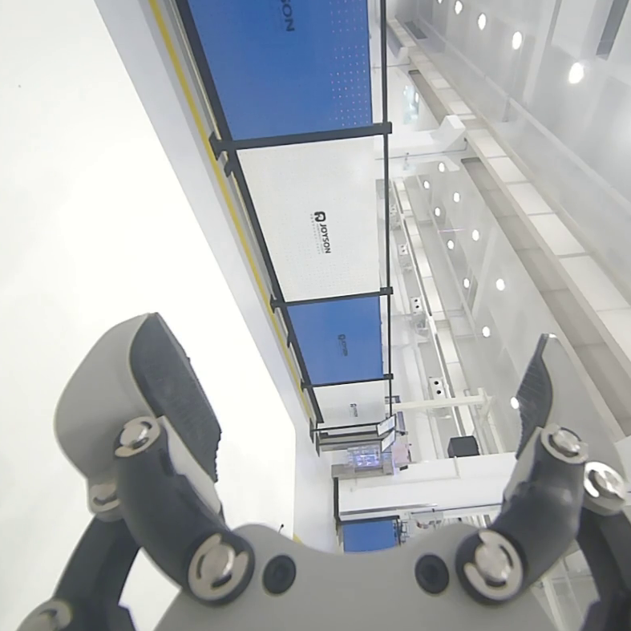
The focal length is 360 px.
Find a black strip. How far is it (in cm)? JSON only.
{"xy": [384, 127], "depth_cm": 208.9}
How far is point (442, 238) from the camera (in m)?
6.339
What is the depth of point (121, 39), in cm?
134.7
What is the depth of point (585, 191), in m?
4.051
